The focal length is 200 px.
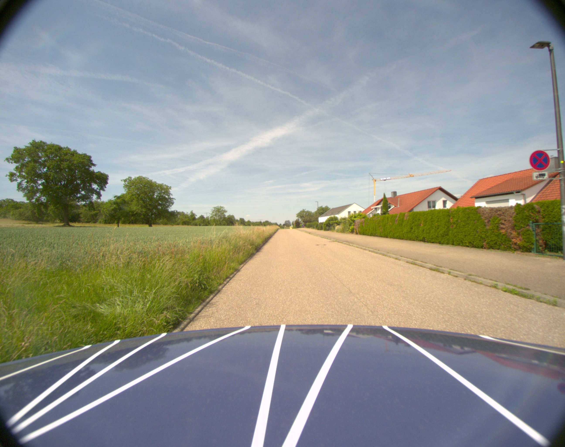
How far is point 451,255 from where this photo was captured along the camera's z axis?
805cm

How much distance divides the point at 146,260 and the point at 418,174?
244 ft

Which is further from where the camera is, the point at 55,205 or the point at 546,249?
the point at 55,205

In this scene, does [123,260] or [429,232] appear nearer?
[123,260]

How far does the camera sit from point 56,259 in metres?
5.11

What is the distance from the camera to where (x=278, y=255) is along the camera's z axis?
35.7ft

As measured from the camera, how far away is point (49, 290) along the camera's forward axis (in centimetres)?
350

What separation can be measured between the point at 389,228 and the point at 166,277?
15241 mm

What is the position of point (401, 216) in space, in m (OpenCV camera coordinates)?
(8.04, -0.60, 13.57)

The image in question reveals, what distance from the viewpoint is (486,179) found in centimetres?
2309

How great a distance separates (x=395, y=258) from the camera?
8131mm

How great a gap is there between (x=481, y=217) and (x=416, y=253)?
2.74 meters

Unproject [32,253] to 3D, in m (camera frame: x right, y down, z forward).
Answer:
(-6.91, 0.77, 5.46)

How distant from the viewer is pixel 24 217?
70.8 metres

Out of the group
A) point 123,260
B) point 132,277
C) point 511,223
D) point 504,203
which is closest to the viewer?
point 132,277

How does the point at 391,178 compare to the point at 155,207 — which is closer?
the point at 155,207

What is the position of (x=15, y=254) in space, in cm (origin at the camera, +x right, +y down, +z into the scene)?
(-708, 75, 524)

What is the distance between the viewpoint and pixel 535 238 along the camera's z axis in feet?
21.6

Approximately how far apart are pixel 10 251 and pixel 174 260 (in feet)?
16.8

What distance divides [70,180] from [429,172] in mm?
97787

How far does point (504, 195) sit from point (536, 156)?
55.0ft

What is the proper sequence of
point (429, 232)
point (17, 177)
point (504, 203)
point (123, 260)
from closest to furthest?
1. point (123, 260)
2. point (429, 232)
3. point (504, 203)
4. point (17, 177)

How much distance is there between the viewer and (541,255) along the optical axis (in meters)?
6.60
